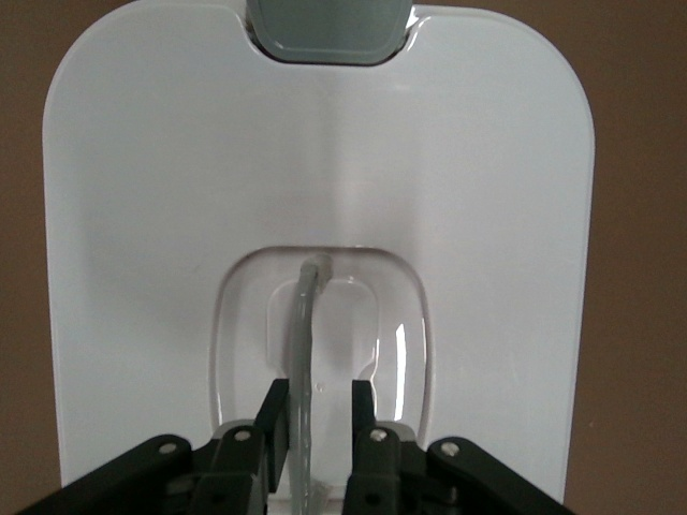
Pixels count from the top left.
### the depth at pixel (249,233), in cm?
roughly 17.3 centimetres

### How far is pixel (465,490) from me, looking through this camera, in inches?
roughly 3.9 inches

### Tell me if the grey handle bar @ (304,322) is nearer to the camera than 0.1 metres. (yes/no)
no

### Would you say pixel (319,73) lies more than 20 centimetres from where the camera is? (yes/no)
no

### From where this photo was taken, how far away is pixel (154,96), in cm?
roughly 16.4 centimetres

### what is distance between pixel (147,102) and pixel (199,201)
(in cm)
roughly 4.3 centimetres

